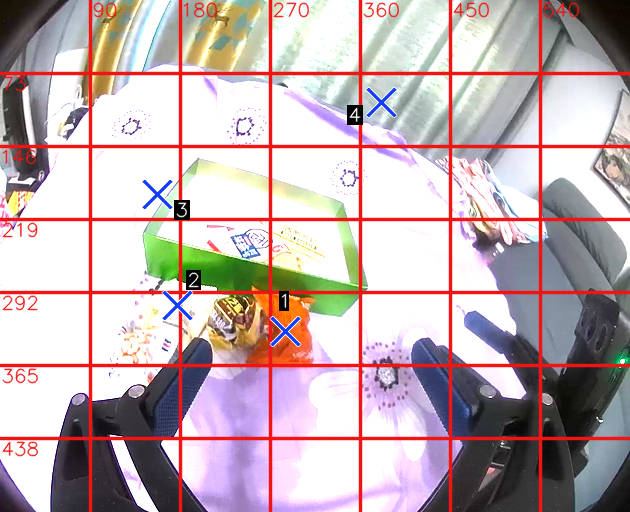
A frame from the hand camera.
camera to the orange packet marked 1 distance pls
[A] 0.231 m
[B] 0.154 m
A
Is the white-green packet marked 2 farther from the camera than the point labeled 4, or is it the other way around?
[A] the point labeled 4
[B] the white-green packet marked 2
A
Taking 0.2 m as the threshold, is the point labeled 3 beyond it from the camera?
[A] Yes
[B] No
A
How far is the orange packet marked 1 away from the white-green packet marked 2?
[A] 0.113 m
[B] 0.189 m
A
